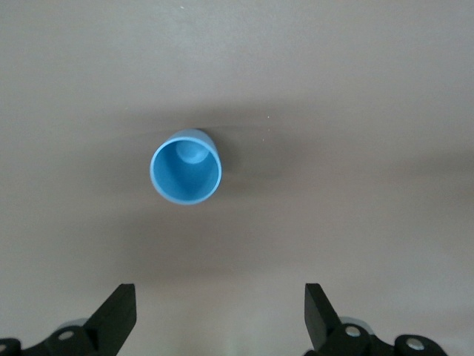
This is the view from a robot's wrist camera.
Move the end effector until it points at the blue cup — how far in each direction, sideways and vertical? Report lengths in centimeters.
left 6.8 centimeters; up 6.1 centimeters
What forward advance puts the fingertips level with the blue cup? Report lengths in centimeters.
~25.6 centimeters
